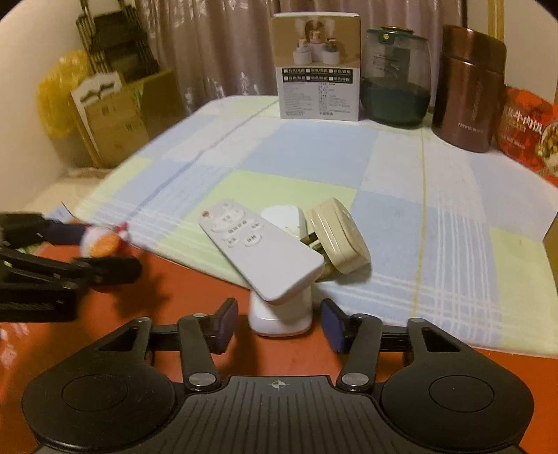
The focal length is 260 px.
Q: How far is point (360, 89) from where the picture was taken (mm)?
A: 357 millimeters
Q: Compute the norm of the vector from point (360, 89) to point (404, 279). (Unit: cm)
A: 33.1 centimeters
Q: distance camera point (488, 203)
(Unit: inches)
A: 8.7 inches
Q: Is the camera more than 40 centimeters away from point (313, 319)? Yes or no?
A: no
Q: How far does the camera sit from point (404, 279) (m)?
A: 0.176 meters
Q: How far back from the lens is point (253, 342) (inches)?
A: 6.2 inches
